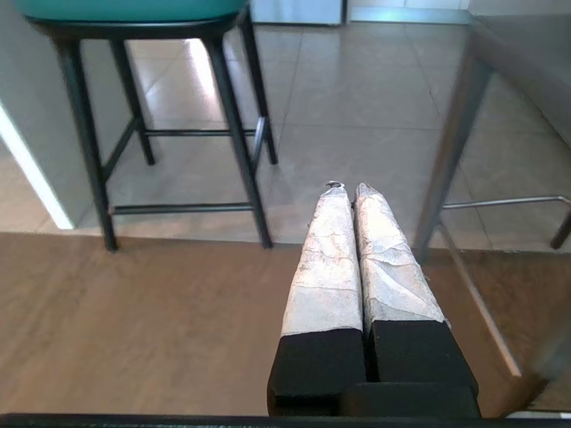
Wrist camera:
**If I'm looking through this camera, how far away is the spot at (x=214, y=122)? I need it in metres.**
1.501

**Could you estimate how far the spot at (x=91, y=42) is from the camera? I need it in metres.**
1.131

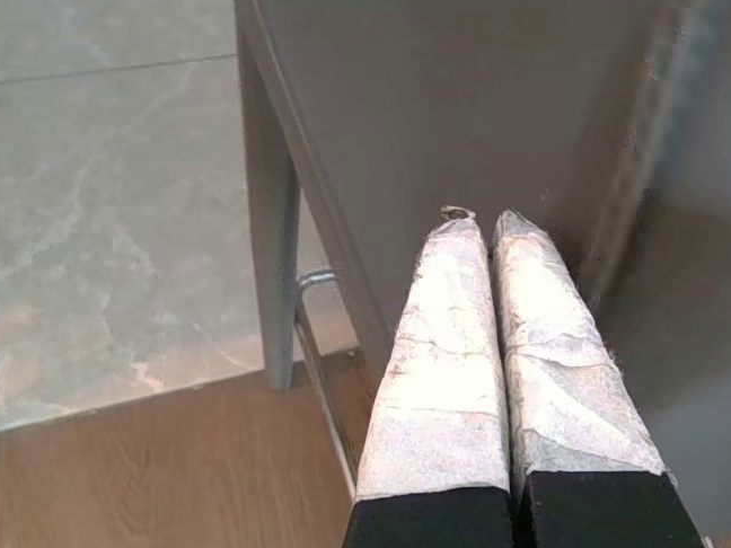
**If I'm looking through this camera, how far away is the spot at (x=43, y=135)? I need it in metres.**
1.126

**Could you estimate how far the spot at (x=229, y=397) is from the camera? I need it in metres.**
0.890

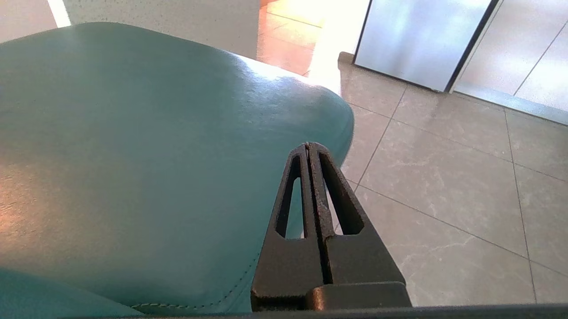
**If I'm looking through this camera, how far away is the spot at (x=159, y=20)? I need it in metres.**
0.617

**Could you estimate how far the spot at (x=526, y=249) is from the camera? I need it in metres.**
1.010

